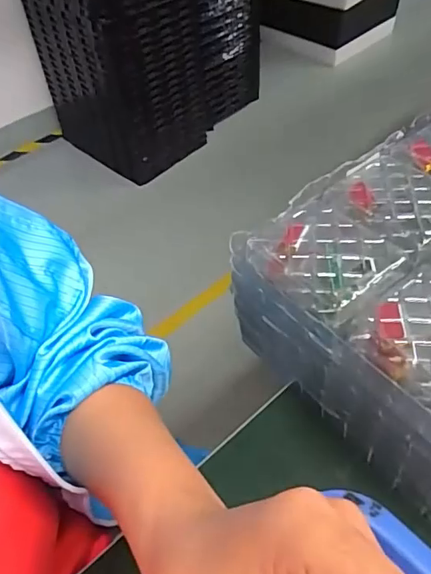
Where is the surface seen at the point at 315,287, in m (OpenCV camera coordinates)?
(0.060, 0.000, 0.309)

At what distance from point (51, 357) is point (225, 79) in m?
1.73

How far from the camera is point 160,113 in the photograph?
159.5 cm

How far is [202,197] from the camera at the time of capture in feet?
5.70

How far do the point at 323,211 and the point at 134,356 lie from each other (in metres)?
0.16

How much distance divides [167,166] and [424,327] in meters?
1.53

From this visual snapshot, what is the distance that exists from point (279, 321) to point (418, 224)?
0.359ft

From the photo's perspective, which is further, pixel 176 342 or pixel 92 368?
pixel 176 342

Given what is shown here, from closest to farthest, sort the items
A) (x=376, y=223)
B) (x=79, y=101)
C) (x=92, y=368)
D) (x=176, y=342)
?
1. (x=92, y=368)
2. (x=376, y=223)
3. (x=176, y=342)
4. (x=79, y=101)

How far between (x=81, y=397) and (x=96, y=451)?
0.101 ft

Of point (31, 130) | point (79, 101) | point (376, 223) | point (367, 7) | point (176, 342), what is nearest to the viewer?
point (376, 223)

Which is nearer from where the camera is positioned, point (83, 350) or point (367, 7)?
point (83, 350)

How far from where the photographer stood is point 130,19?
4.376 feet

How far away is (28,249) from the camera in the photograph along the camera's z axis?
30.3 centimetres

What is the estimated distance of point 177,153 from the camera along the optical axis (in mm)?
1737

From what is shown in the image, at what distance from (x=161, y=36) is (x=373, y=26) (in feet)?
3.94

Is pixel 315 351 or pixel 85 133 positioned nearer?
pixel 315 351

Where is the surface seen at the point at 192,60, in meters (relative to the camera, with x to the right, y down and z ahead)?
(-0.077, -0.740, 1.575)

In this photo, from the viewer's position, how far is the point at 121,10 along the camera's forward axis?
4.299 ft

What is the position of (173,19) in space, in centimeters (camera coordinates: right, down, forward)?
(-12.6, -78.8, 140.8)

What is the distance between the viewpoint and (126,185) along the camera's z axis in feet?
5.75

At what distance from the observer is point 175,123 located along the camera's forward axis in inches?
65.16

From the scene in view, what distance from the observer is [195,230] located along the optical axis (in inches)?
68.92
